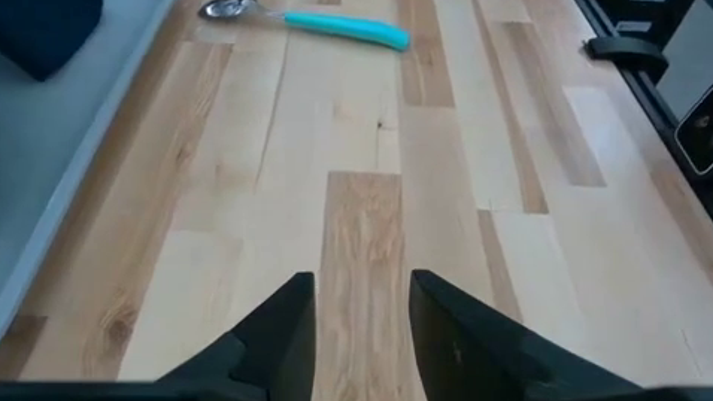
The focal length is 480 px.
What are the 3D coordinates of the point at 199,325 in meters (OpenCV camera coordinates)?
(-0.076, 0.061, 0.228)

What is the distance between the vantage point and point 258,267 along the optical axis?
0.834 feet

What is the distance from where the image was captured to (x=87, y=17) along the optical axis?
39.6 cm

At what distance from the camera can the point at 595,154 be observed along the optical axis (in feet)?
1.11

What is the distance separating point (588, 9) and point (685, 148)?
223 millimetres

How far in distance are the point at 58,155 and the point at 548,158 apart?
320mm

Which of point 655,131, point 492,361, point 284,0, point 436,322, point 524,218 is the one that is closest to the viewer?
point 492,361

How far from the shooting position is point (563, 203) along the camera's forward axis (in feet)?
1.00

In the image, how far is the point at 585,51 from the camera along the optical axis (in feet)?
1.42

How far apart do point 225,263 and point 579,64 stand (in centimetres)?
33.5

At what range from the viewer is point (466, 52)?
1.370 ft

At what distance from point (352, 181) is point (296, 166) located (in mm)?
38

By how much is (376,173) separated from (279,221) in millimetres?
72

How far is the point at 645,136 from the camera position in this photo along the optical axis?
356mm

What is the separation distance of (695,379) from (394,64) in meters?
0.28

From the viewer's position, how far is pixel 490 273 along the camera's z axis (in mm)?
264

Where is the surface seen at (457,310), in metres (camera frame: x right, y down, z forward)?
(0.017, 0.019, 0.084)

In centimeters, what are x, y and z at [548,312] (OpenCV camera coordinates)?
(9.7, 5.7, 25.1)

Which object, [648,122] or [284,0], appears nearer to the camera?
[648,122]

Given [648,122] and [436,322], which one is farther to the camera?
[648,122]

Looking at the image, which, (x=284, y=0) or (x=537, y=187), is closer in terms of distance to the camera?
(x=537, y=187)

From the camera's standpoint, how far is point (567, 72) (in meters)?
0.41

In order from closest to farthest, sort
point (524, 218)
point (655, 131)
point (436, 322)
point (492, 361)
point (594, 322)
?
point (492, 361)
point (436, 322)
point (594, 322)
point (524, 218)
point (655, 131)
